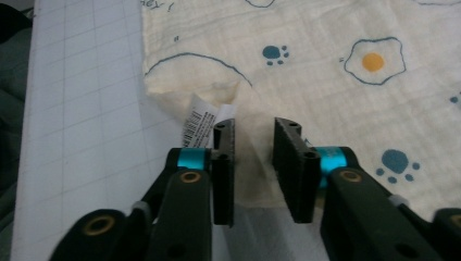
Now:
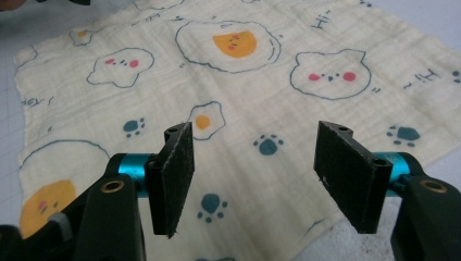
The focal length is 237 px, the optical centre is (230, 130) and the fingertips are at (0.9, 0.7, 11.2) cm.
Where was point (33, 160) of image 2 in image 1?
[160, 69]
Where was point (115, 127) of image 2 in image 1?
[252, 51]
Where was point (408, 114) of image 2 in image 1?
out of view
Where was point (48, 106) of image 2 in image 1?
[168, 12]
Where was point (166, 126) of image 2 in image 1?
[319, 62]
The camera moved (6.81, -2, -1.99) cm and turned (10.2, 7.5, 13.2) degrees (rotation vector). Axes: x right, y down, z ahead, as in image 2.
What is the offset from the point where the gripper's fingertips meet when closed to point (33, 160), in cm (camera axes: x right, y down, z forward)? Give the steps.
In image 1: (160, 69)
Lens distortion: small
Without the rotation = (160, 69) rotated by (-10.2, -7.5, -13.2) degrees = (119, 132)
Disparity in x = 119 - 33 = 86 px
Pixels from centre = 119 - 230 = -111 px
Depth = (focal length * move right - pixels from centre * move ahead) / disparity = (237 * 6.81 - (-111) * (-1.99)) / 86 = (1613.97 - 220.89) / 86 = 1393.08 / 86 = 16.2 cm
Right of the camera = (x - centre x) * depth / focal length = (33 - 230) * 16.2 / 237 = -13.5 cm
Down from the camera = (y - centre y) * depth / focal length = (160 - 130) * 16.2 / 237 = 2.1 cm
Offset = (right, down, depth) - fingertips = (-13.5, 2.1, 16.2) - (0.9, 0.7, 11.2) = (-14.4, 1.4, 5.0) cm
Would the fingertips close on that exact spot? no
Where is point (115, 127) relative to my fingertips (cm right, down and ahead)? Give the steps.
In image 1: (252, 51)
Lens distortion: small
Without the rotation = (252, 51) rotated by (-10.2, -7.5, -13.2) degrees = (208, 96)
Disparity in x = 208 - 115 = 93 px
Pixels from centre = 208 - 230 = -22 px
Depth = (focal length * move right - pixels from centre * move ahead) / disparity = (237 * 6.81 - (-22) * (-1.99)) / 93 = (1613.97 - 43.78) / 93 = 1570.19 / 93 = 16.9 cm
Right of the camera = (x - centre x) * depth / focal length = (115 - 230) * 16.9 / 237 = -8.2 cm
Down from the camera = (y - centre y) * depth / focal length = (127 - 130) * 16.9 / 237 = -0.2 cm
Offset = (right, down, depth) - fingertips = (-8.2, -0.2, 16.9) - (0.9, 0.7, 11.2) = (-9.1, -0.9, 5.7) cm
Would the fingertips close on that exact spot? no
